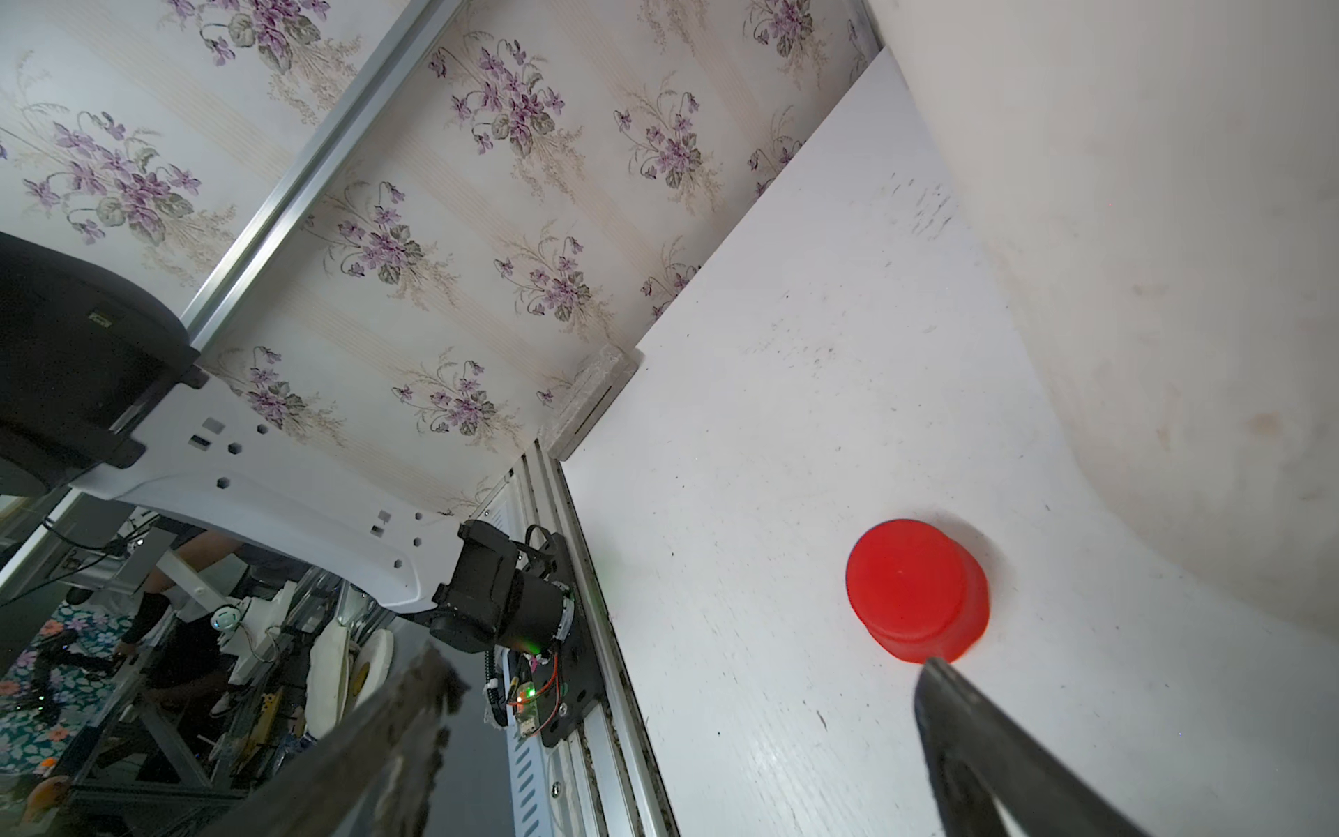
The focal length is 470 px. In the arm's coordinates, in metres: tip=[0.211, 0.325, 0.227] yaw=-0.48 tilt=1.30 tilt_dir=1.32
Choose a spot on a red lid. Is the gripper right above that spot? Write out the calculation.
Red lid: pixel (918, 594)
Where the gripper would land: (973, 802)
Error right in the picture ≈ 0.011 m (as if seen from straight overhead; perspective puts the point's pixel left of the landing spot)
Error up in the picture ≈ 0.080 m
Picture right, in the arm's axes = (cos(yaw), sin(yaw)) = (cos(-0.48), sin(-0.48)) = (0.887, -0.462)
Picture up, in the arm's axes = (-sin(yaw), cos(yaw)) = (0.462, 0.887)
Move = error right × picture right + error up × picture up = 0.011 × (0.887, -0.462) + 0.080 × (0.462, 0.887) = (0.047, 0.066) m
Goal = tip + move = (0.211, 0.325) + (0.047, 0.066) = (0.258, 0.391) m
Distance to move = √(0.047² + 0.066²) = 0.081 m
Lined up (within 0.02 m)? 0.081 ≥ 0.02, so no
